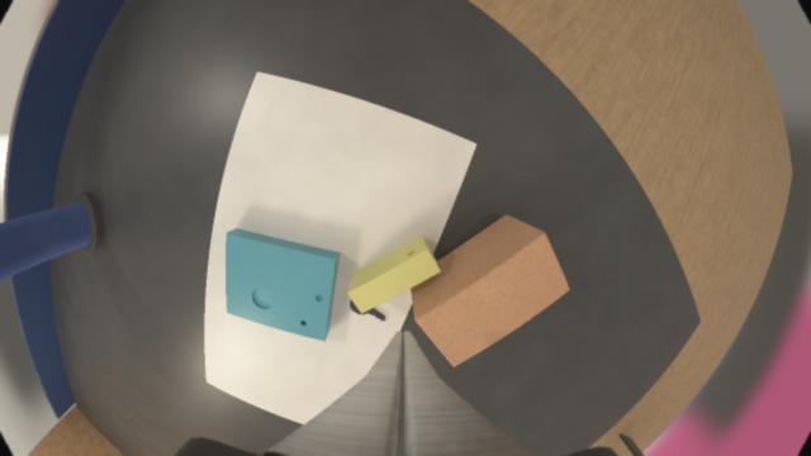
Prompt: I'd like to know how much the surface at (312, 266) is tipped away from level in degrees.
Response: About 0°

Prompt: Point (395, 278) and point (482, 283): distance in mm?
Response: About 66 mm

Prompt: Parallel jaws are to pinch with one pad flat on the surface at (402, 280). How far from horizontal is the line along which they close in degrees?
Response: About 90°

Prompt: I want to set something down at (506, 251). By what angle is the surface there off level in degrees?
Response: About 89°

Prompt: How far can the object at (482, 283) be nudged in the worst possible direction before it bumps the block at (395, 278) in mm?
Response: About 8 mm

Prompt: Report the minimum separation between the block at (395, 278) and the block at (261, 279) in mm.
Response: About 16 mm

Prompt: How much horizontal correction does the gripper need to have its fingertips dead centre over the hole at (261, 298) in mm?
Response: About 138 mm

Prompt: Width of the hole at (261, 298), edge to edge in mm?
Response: About 23 mm

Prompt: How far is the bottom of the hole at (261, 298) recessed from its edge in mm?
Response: About 3 mm

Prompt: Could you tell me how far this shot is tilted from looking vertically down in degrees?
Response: About 12°

